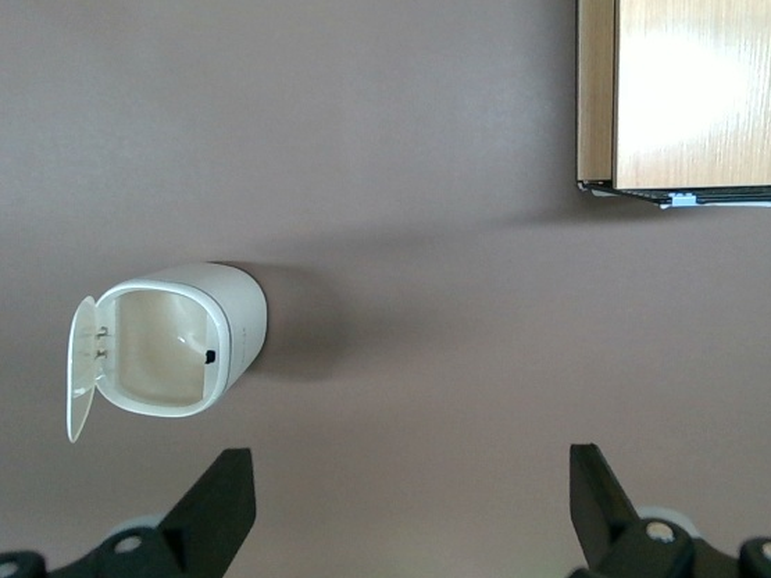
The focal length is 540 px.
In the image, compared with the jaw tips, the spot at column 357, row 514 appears lower.
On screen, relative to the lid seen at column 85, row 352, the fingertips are lower.
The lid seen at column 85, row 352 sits 0.439 m from the gripper's fingertips.
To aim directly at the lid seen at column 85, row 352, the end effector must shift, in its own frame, down.
